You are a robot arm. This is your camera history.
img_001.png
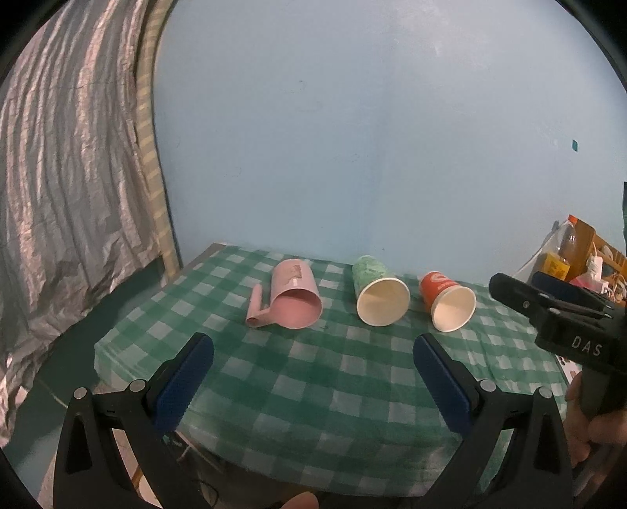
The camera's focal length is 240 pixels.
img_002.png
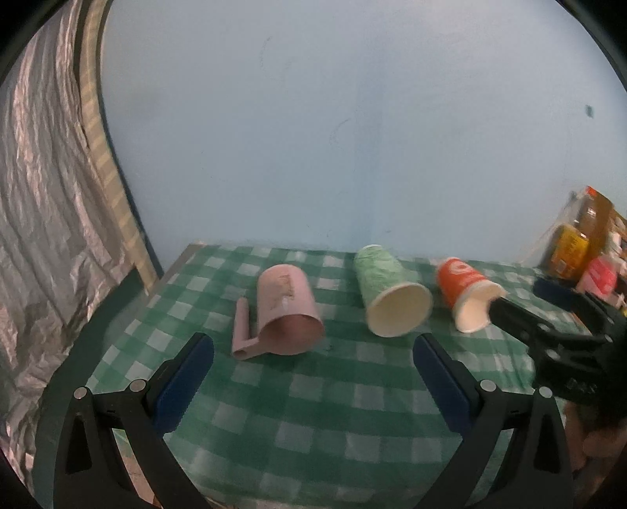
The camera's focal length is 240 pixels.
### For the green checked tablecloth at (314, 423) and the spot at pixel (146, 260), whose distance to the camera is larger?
The spot at pixel (146, 260)

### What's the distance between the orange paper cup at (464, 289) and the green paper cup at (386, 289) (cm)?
12.5 cm

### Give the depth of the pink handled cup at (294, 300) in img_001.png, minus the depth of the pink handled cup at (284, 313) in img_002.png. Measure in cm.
12.5 cm

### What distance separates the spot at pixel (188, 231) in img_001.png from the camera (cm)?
57.6 cm

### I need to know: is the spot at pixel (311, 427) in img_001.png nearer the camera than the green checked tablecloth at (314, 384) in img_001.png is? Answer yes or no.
Yes

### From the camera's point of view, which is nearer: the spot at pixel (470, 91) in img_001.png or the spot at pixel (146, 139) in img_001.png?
The spot at pixel (470, 91) in img_001.png

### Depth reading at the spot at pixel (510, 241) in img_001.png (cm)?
45.3 cm

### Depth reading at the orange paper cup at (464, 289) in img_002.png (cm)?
27.8 cm

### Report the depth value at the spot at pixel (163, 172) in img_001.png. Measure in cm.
50.9 cm

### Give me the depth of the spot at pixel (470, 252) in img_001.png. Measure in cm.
48.7 cm

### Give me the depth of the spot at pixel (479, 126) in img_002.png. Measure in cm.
29.1 cm

